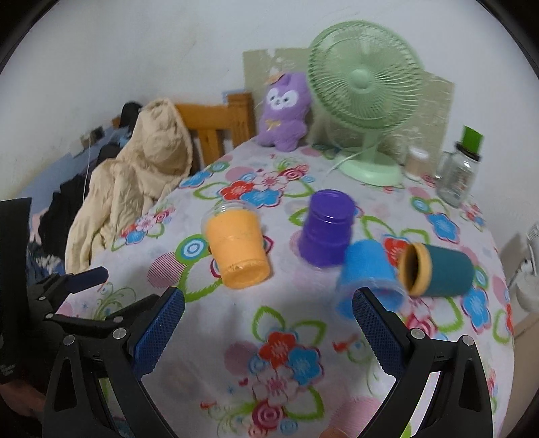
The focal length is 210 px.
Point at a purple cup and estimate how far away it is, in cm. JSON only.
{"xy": [328, 227], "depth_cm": 20.6}
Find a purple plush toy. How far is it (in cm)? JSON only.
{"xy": [286, 111], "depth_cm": 44.9}
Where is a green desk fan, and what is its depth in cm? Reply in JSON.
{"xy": [365, 84], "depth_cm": 23.8}
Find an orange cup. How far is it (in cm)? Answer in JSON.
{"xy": [237, 247], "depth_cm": 21.0}
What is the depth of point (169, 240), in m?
0.296
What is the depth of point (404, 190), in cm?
37.4
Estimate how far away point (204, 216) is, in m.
0.332
